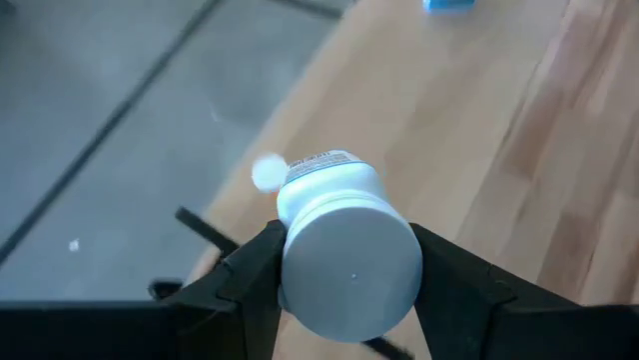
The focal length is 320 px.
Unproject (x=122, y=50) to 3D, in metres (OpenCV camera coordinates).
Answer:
(-1.127, -0.747, 1.810)

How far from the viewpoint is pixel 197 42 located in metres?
1.749

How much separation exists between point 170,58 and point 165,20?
302 mm

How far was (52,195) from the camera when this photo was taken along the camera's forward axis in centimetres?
151.7

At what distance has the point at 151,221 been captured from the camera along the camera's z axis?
55.18 inches

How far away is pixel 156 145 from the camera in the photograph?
154.1 cm

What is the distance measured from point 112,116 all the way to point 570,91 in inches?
73.66

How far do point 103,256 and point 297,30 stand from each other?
1407mm

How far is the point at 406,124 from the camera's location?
0.291m

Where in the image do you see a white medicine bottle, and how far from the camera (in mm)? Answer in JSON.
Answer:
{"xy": [343, 249], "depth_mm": 85}

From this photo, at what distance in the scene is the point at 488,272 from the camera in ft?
0.232

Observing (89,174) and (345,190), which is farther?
(89,174)

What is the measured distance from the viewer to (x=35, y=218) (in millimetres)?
1484

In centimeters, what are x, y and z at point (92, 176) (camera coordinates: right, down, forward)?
(-109.3, -3.0, 152.7)

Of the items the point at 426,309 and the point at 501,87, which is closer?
the point at 426,309

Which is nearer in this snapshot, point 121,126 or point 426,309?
point 426,309

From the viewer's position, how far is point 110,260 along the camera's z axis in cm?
136.3

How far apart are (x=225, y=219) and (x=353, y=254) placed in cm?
21.6
